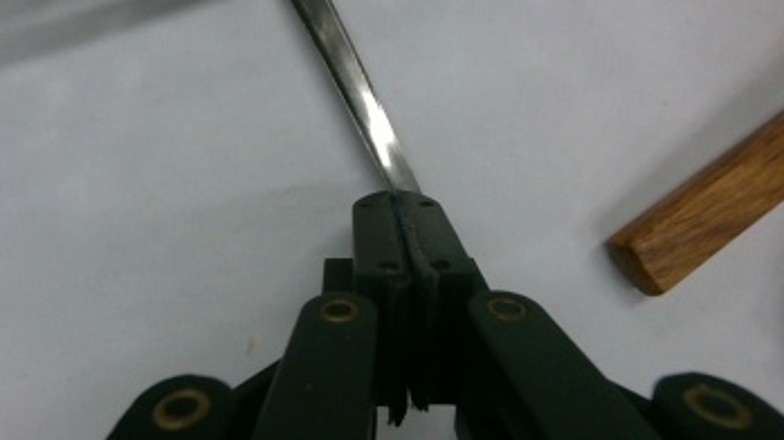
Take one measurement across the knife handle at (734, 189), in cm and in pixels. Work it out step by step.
Physical size ~ 1.6 cm
Edge pixels: (714, 162), (757, 219)
Apparent size = sqrt((757 - 714)**2 + (219 - 162)**2) = 71 px
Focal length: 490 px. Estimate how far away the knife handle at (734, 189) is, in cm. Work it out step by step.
Depth = focal length * physical size / apparent size = 490 * 1.6 / 71 = 11.0 cm
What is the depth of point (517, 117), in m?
0.121
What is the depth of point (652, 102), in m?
0.124
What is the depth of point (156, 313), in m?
0.107
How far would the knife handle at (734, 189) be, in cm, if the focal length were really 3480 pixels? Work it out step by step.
Depth = focal length * physical size / apparent size = 3480 * 1.6 / 71 = 78.4 cm
